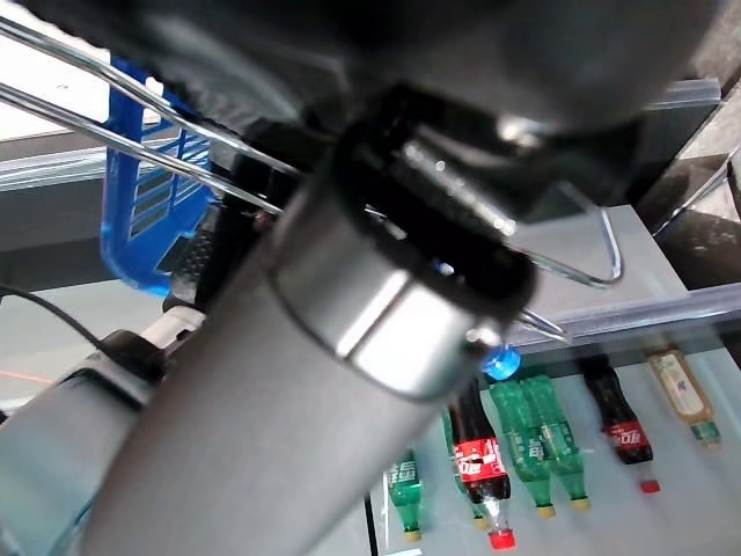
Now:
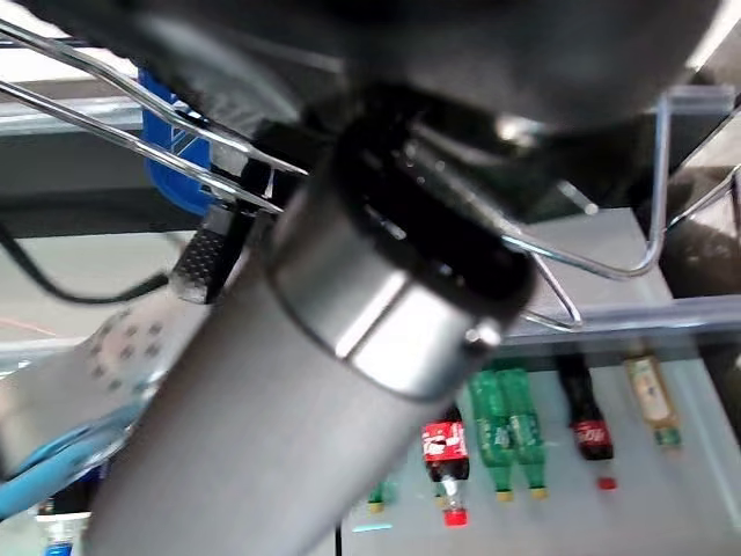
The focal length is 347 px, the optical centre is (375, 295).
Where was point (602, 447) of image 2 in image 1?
[640, 449]
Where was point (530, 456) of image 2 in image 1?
[568, 466]
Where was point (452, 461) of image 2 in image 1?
[491, 480]
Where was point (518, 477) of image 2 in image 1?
[557, 490]
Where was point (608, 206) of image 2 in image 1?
[608, 205]
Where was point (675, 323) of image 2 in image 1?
[697, 314]
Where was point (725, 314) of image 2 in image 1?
out of view
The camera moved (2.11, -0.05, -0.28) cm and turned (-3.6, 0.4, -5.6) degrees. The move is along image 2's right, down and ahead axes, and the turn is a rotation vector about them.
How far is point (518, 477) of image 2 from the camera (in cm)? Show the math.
Match in image 1: (557, 490)
Lens distortion: small
Corrected for the turn = (557, 490) rotated by (3.6, -0.4, 5.6) degrees = (530, 478)
Parallax in x = 530 - 518 = 12 px
Pixels from centre = 530 - 375 = 155 px
Depth = (focal length * move right - pixels from centre * move ahead) / parallax = (347 * 2.11 - 155 * (-0.28)) / 12 = (732.17 - (-43.4)) / 12 = 775.57 / 12 = 64.6 cm
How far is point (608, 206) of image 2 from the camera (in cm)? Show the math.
Match in image 1: (608, 205)
Lens distortion: small
Corrected for the turn = (608, 205) rotated by (3.6, -0.4, 5.6) degrees = (617, 205)
Parallax in x = 617 - 608 = 9 px, too small to triangulate
Depth: about 88.7 cm
